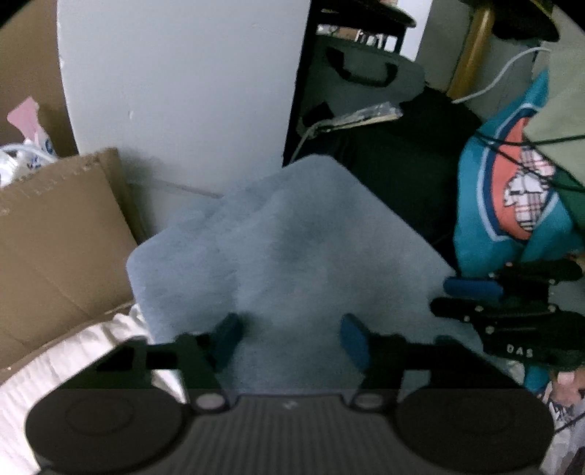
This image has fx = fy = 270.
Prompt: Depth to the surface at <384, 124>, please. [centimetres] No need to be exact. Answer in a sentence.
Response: The surface at <384, 124> lies at roughly 42 centimetres from the camera.

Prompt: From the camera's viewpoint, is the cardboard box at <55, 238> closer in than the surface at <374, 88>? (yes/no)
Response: Yes.

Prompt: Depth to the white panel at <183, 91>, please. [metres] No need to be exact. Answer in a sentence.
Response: Looking through the camera, the white panel at <183, 91> is about 0.18 metres away.

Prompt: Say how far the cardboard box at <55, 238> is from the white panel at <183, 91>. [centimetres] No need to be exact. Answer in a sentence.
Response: The distance separating the cardboard box at <55, 238> and the white panel at <183, 91> is roughly 16 centimetres.

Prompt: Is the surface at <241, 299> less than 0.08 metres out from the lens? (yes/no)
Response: No.

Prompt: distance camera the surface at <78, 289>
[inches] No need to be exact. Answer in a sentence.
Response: The estimated depth of the surface at <78, 289> from the camera is 8 inches.

